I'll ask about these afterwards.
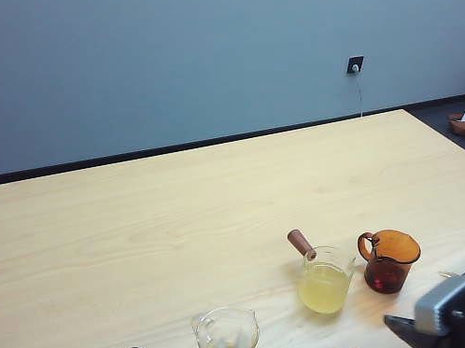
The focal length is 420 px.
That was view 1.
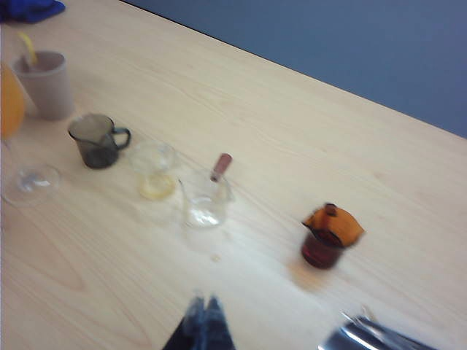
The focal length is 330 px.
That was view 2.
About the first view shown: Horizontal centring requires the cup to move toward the left.
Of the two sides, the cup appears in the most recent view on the left.
